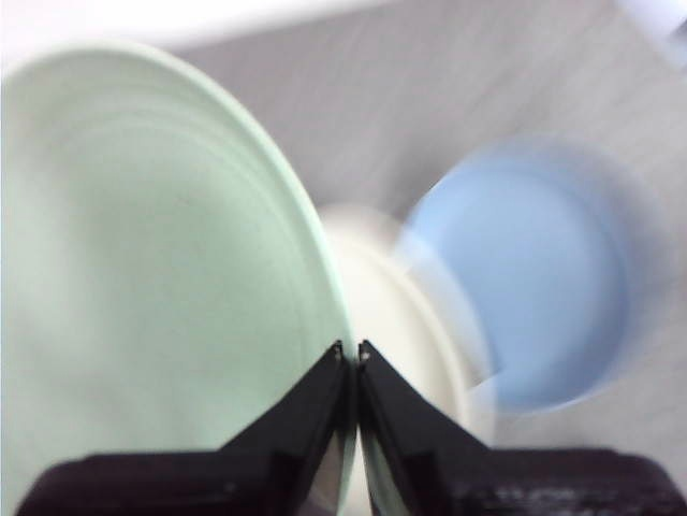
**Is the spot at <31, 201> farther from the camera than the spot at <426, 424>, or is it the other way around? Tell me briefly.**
The spot at <31, 201> is further.

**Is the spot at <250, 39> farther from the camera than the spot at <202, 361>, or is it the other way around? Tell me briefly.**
The spot at <250, 39> is further.

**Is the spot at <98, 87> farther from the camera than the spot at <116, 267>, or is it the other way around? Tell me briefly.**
The spot at <116, 267> is further.

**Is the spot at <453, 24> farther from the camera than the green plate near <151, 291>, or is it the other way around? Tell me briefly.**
The spot at <453, 24> is further.

